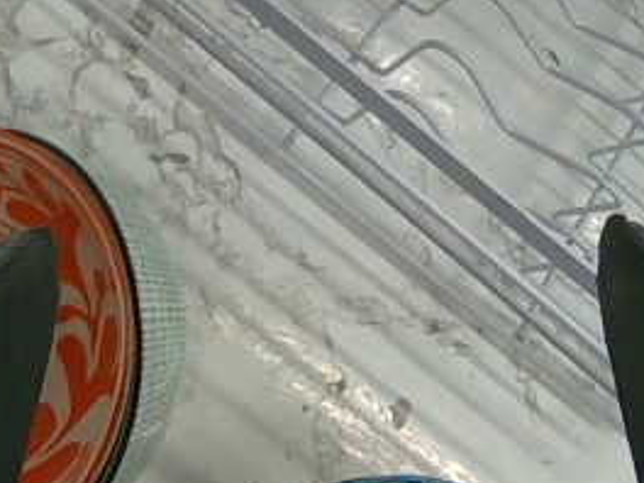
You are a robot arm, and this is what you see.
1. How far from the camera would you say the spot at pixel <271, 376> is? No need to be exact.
0.34 m
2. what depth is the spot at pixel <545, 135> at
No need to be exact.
0.40 m
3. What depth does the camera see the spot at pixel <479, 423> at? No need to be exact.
0.36 m
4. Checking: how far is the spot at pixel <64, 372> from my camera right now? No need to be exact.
0.28 m
